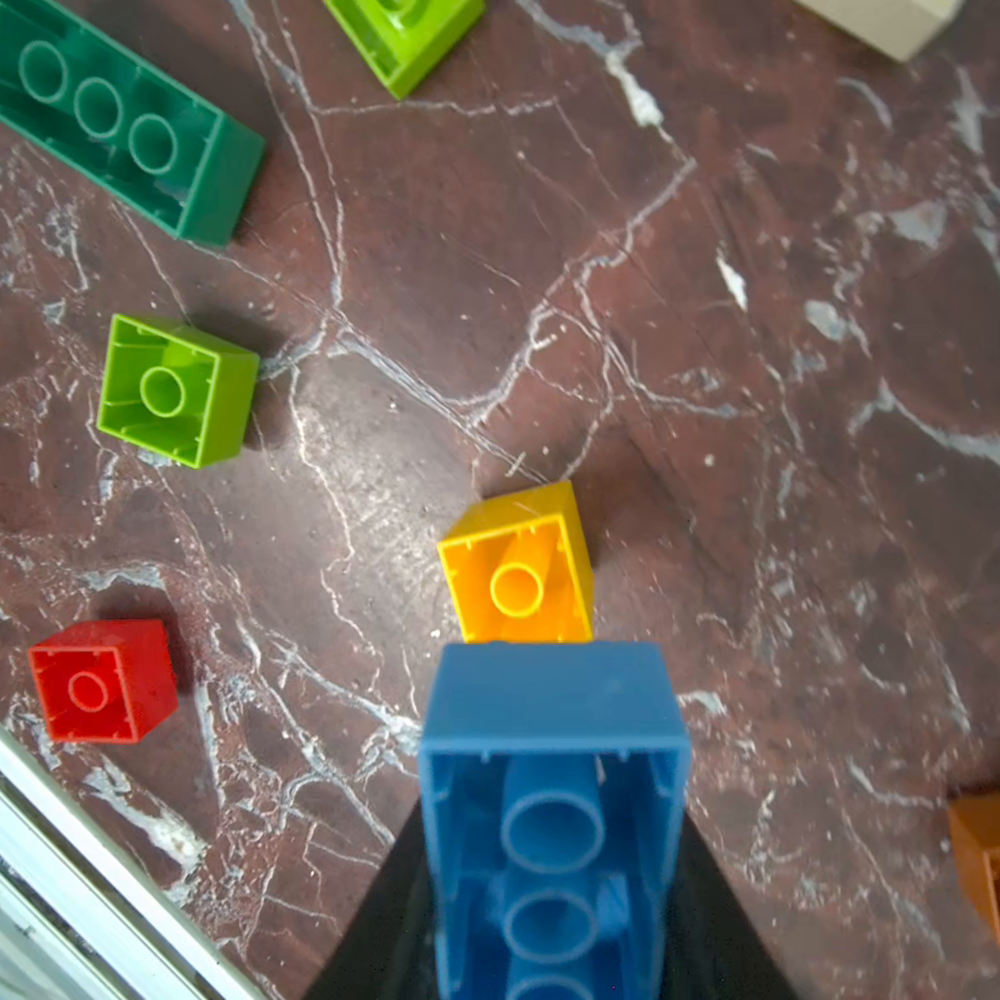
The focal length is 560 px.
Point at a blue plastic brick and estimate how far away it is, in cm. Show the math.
Location: (556, 747)
Endpoints: (424, 821), (681, 821)
Apparent size = 681 − 424 = 257 px
Actual size ≈ 3.2 cm
Depth = focal length × actual size ÷ apparent size = 560 × 3.2 ÷ 257 = 7.0 cm
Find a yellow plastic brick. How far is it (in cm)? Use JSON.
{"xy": [517, 567], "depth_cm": 13.9}
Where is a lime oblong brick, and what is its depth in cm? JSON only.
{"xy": [178, 380], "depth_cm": 15.6}
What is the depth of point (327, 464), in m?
0.18
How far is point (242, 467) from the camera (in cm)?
18.3
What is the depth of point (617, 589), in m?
0.18
